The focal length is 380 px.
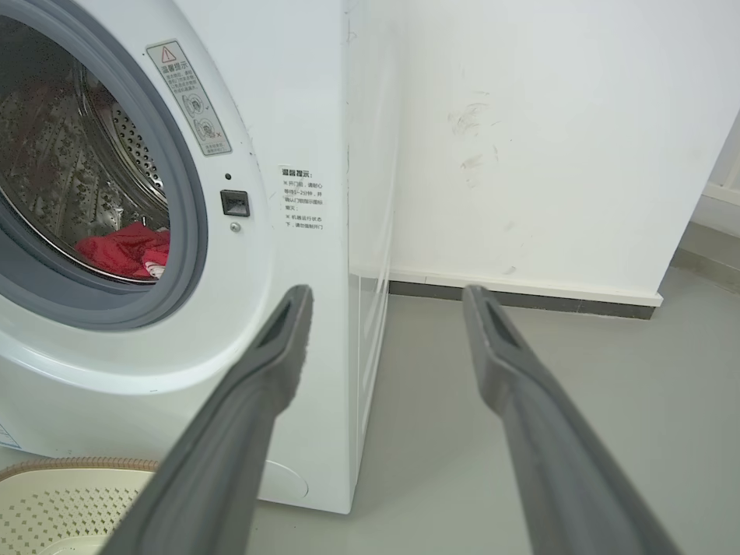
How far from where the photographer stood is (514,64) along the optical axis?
0.733 meters

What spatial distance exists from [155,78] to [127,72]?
23mm

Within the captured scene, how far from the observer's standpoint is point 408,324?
0.953 meters

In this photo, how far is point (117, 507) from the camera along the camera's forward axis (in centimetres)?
51.0

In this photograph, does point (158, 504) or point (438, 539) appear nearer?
point (158, 504)

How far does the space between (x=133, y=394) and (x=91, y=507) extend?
199 mm

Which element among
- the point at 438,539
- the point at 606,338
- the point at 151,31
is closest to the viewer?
the point at 151,31

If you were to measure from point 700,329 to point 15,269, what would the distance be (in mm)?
1355

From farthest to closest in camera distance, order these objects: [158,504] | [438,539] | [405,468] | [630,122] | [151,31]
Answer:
[630,122], [405,468], [438,539], [151,31], [158,504]

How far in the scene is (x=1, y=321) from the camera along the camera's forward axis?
1.523 ft

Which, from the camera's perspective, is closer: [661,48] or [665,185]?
[661,48]

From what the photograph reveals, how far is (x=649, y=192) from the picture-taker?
2.637 feet

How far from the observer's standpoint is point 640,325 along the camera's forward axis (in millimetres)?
941

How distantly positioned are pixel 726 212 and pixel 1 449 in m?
1.899

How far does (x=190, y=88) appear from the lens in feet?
0.925

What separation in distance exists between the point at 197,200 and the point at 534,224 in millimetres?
772

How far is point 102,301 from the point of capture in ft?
1.482

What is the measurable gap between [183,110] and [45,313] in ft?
1.063

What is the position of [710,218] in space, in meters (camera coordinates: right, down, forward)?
(1.109, -0.193, 1.175)

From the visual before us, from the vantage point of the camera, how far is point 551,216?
0.870m

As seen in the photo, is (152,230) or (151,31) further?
(152,230)

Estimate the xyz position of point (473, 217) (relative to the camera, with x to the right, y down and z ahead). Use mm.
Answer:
(248, -144, 908)

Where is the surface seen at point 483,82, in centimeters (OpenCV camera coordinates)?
(23.0, -39.8, 76.1)
